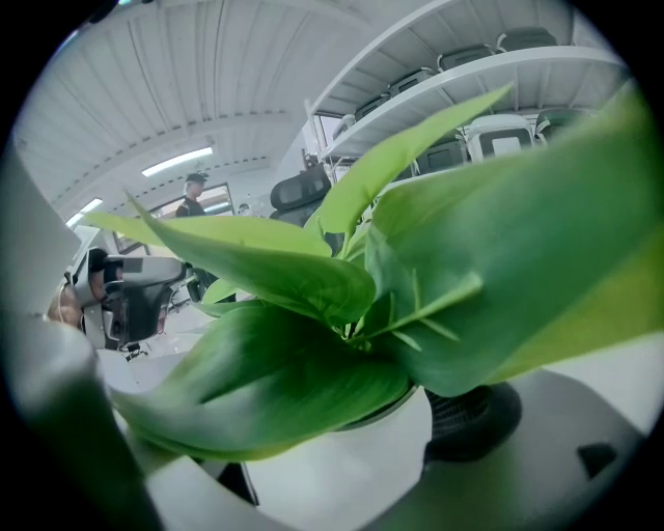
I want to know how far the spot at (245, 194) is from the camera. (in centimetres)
Looking through the camera, the spot at (245, 194) is about 357.3 centimetres away.
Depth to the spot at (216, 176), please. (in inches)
Looking through the camera, the spot at (216, 176) is about 121.5 inches away.
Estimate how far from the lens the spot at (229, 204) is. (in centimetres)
The range from the camera to the spot at (229, 204) is 355.1 centimetres.
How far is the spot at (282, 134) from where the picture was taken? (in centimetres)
Measured from the camera, the spot at (282, 134) is 247.5 centimetres away.
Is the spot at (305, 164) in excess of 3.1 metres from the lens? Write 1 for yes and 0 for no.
0
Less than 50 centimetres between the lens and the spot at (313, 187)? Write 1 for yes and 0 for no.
0
